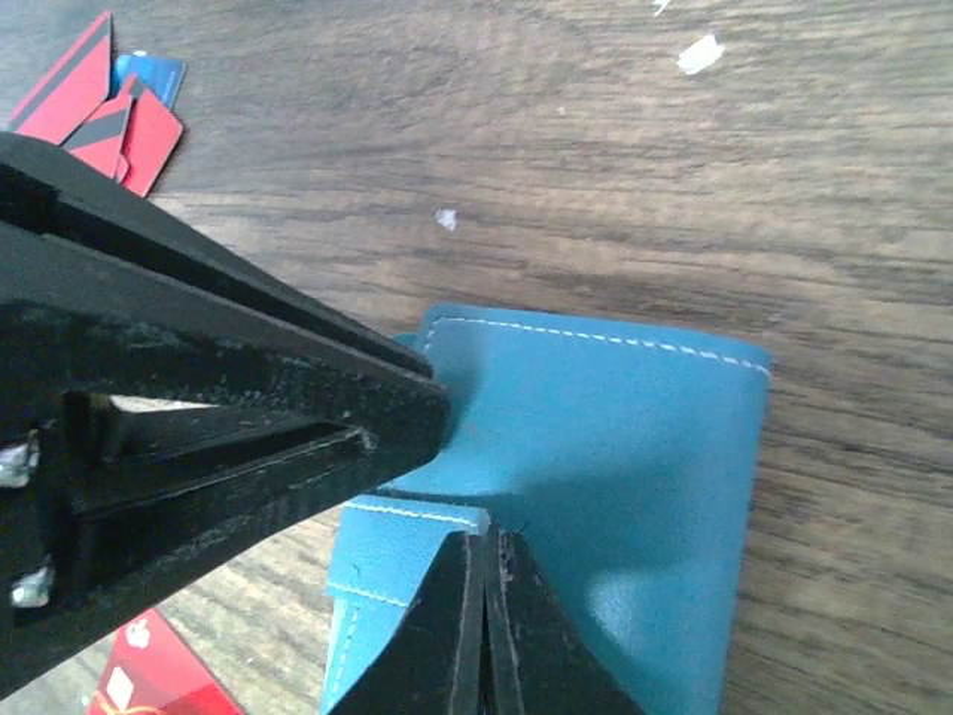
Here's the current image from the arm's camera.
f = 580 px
(1) lateral/vertical alignment correction for the red card at pixel (67, 96)
(in cm) A rough figure will do.
Solution: Go 19 cm to the left and 7 cm up.
(2) how far ahead of the gripper tips is the red card at pixel (67, 96) along its axis
(in cm) A rough figure will do.
Solution: About 21 cm, forward only.
